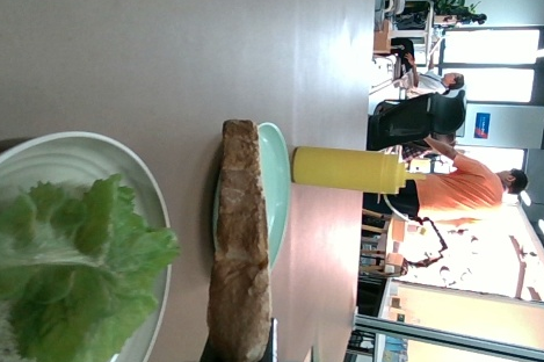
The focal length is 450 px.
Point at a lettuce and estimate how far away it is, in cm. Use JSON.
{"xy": [77, 261], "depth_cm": 23.5}
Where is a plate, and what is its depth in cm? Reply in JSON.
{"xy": [64, 158], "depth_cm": 27.3}
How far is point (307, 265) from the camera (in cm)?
92.5
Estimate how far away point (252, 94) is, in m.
0.565
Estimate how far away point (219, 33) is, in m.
0.469
